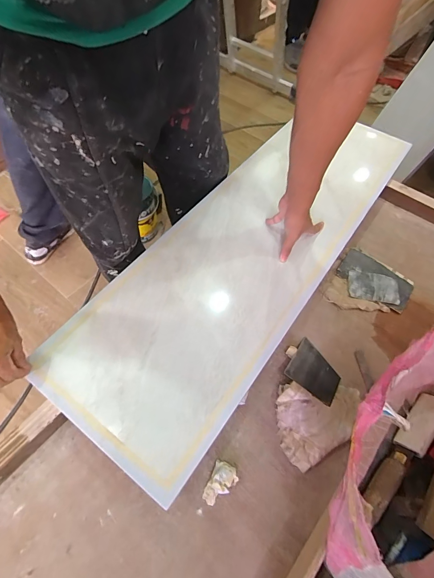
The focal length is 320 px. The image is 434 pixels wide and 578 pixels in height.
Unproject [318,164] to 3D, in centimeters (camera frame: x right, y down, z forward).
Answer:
(14.5, -17.8, 45.2)

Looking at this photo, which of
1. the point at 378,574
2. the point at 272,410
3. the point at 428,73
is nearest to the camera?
the point at 378,574

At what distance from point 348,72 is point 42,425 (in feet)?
2.060

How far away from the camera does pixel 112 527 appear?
467 millimetres

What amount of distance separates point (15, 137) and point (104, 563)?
967 mm

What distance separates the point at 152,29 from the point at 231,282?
1.350 feet

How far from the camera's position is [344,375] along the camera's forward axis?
596mm

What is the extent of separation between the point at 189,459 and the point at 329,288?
436 millimetres

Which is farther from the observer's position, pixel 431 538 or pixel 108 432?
pixel 108 432

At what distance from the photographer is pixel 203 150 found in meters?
0.657

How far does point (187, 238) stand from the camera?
2.217ft

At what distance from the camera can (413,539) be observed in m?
0.404

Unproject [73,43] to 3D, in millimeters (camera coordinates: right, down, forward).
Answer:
(-176, -301, 388)

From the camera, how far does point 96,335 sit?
0.566 m

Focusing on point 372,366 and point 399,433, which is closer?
point 399,433

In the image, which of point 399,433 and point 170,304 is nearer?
point 399,433

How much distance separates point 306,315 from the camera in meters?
0.662

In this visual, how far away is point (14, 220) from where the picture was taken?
1227 mm

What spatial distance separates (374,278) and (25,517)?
2.440 ft

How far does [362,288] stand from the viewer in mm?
667

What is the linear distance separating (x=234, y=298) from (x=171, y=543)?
0.393 m

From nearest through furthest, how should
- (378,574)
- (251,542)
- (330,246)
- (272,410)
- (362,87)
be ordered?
1. (378,574)
2. (362,87)
3. (251,542)
4. (272,410)
5. (330,246)

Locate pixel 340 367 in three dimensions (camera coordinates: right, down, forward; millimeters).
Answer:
(235, 150, 604)
